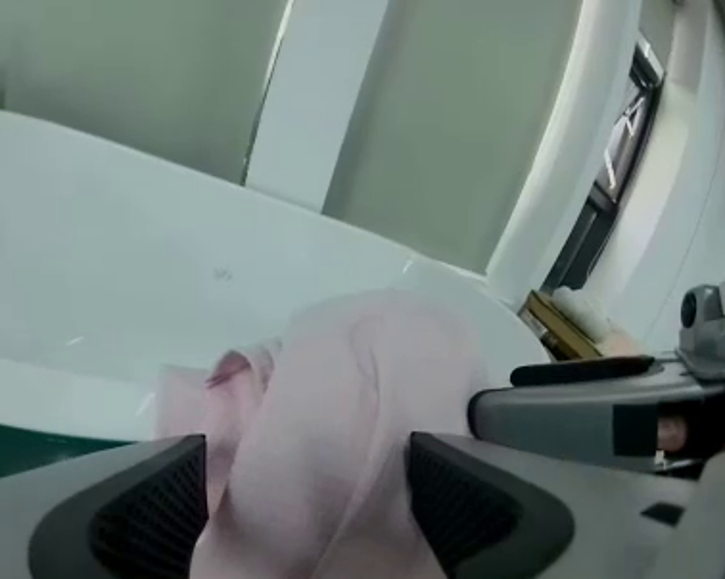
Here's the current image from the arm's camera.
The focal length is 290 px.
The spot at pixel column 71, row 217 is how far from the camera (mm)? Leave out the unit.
432

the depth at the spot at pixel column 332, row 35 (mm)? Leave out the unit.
554

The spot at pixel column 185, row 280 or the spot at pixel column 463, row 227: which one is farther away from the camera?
spot at pixel column 463, row 227

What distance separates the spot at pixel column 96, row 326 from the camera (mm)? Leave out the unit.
507

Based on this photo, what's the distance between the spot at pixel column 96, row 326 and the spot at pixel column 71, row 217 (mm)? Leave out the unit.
259

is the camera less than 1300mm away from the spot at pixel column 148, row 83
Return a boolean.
True

